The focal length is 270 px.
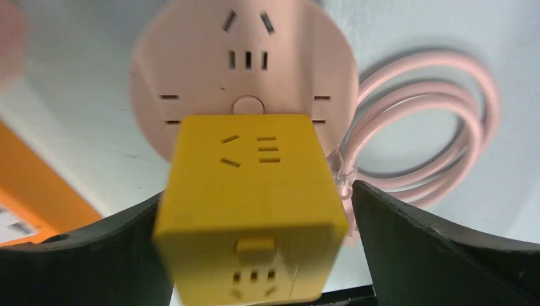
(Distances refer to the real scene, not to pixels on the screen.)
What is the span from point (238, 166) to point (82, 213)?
149 millimetres

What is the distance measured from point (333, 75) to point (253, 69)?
0.03 m

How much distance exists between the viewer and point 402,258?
92 mm

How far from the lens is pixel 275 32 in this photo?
102mm

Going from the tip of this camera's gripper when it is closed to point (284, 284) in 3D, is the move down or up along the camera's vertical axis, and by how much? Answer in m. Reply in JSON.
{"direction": "down", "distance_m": 0.030}

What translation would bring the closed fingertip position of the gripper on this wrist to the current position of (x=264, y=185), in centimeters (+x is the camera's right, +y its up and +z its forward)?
(-0.2, 0.7, -6.1)

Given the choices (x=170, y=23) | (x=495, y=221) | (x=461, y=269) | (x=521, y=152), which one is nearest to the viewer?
(x=461, y=269)

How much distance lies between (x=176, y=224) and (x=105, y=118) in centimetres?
10.6

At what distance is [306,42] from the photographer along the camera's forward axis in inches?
4.15

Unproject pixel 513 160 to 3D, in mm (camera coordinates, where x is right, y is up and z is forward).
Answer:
(183, -5, 206)

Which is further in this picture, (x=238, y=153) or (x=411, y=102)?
(x=411, y=102)

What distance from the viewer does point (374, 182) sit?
0.19 metres

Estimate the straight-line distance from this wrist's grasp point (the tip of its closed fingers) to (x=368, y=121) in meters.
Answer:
0.07

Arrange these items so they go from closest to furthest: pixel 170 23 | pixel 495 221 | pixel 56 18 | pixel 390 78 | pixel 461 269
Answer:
pixel 461 269 → pixel 170 23 → pixel 56 18 → pixel 390 78 → pixel 495 221

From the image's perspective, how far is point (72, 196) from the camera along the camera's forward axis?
17.7cm

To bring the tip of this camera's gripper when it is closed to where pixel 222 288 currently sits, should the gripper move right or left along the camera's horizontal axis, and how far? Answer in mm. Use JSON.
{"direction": "left", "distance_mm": 17}

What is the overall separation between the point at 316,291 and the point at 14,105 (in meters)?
0.17

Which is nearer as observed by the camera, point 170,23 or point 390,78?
point 170,23

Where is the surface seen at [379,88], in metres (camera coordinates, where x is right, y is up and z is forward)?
(0.061, 0.037, 0.155)

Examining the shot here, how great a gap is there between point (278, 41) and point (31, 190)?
158mm

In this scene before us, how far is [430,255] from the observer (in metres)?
0.08

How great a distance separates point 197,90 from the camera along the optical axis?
0.11 meters

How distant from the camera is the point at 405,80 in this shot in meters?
0.15

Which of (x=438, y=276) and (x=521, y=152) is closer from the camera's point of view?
(x=438, y=276)

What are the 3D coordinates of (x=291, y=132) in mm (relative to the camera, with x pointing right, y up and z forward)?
(8, 9, 110)

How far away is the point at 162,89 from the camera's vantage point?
112mm

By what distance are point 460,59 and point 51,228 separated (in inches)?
9.76
